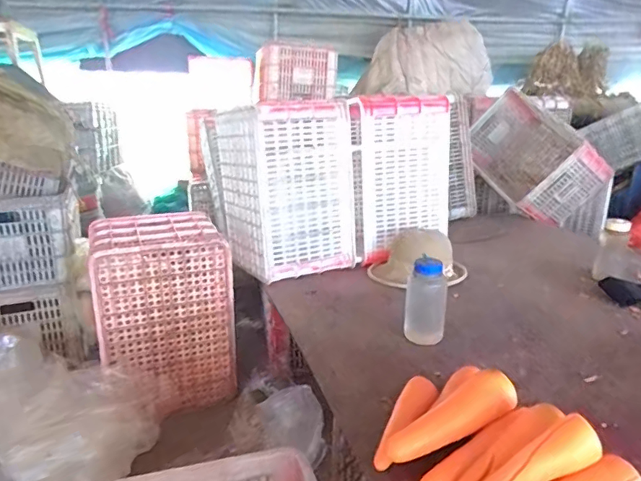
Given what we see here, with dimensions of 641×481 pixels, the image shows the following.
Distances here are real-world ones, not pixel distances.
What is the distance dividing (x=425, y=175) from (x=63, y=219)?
42.52 inches

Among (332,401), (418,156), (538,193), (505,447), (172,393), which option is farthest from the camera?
(538,193)

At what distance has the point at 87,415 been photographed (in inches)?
43.17

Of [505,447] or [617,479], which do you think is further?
[505,447]

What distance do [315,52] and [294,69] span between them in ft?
0.362

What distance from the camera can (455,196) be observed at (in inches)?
70.25

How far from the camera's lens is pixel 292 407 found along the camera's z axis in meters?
1.125

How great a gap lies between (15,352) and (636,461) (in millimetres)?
1301

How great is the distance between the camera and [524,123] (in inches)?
81.47

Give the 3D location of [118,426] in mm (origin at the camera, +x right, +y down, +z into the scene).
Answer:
(-466, 430, 1101)

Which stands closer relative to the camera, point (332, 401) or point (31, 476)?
point (332, 401)

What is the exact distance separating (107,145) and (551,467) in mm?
1874

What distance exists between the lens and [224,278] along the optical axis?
49.07 inches

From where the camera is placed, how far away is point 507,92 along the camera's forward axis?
2003 mm

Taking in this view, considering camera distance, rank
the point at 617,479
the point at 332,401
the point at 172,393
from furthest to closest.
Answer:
1. the point at 172,393
2. the point at 332,401
3. the point at 617,479

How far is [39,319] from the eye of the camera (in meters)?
1.417

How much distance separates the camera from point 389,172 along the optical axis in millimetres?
1407

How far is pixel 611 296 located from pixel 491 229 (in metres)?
0.612

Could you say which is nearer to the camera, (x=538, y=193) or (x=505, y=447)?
(x=505, y=447)

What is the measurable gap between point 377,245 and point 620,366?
27.48 inches

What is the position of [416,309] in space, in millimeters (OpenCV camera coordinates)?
(191, 137, 957)

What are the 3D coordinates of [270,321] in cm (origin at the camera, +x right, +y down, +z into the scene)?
(-15.1, 24.5, 144.5)

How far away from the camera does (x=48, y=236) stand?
1.389 meters
